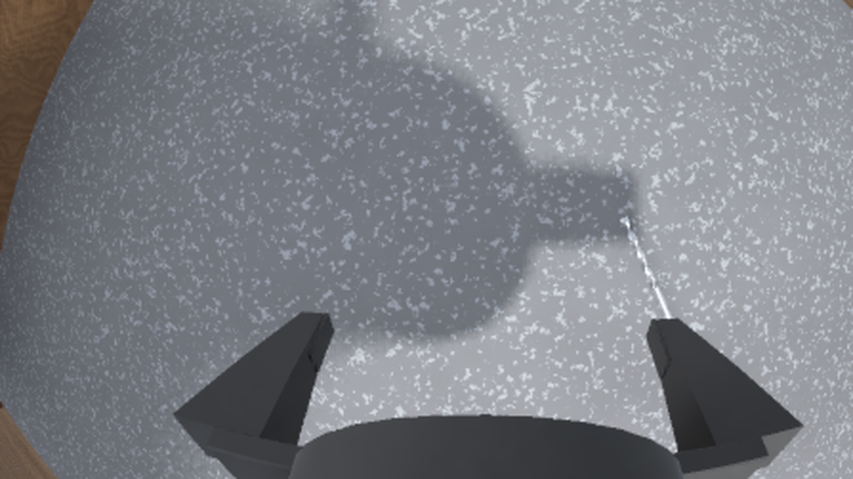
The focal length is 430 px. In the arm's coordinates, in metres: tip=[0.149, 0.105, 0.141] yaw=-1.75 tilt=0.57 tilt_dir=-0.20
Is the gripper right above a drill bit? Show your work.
Drill bit: at (647, 270)
Where the gripper would land: (488, 300)
Gap right in the image ≈ 0.066 m
Gap up in the image ≈ 0.013 m
Image right, in the arm's axes = (cos(yaw), sin(yaw)) = (cos(-1.75), sin(-1.75)) = (-0.178, -0.984)
Image up, in the arm's axes = (-sin(yaw), cos(yaw)) = (0.984, -0.178)
Move = gap right × image right + gap up × image up = 0.066 × (-0.178, -0.984) + 0.013 × (0.984, -0.178) = (0.001, -0.067) m
Goal = tip + move = (0.149, 0.105) + (0.001, -0.067) = (0.150, 0.038) m
Length of the move = √(0.001² + (-0.067)²) = 0.067 m
Lined up (within 0.02 m)? 0.067 ≥ 0.02, so no
